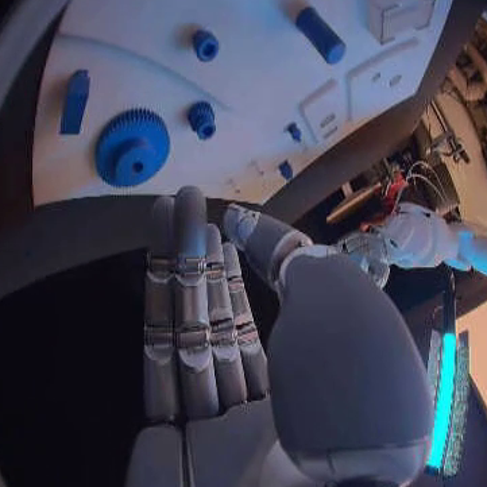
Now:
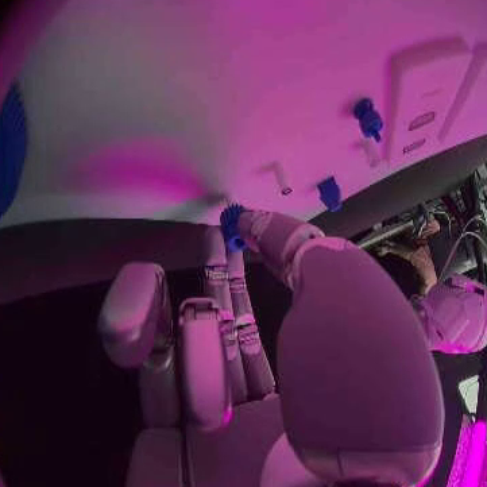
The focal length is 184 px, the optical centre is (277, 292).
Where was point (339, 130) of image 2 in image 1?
[282, 139]
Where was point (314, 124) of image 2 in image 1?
[269, 141]
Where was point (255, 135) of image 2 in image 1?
[244, 152]
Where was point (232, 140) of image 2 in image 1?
[234, 156]
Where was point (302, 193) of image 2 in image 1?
[270, 174]
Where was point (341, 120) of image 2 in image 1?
[282, 135]
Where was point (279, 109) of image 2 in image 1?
[253, 140]
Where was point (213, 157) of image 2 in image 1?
[226, 164]
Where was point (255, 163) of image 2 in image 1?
[244, 164]
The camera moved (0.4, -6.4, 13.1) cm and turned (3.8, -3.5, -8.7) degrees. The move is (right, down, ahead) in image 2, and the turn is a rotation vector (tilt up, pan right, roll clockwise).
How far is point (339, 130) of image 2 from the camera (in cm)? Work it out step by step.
Same point in image 1: (282, 139)
Lens distortion: too large to triangulate
Depth: about 10.1 cm
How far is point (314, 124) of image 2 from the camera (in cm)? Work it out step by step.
Same point in image 1: (269, 141)
Lens distortion: too large to triangulate
Depth: about 9.2 cm
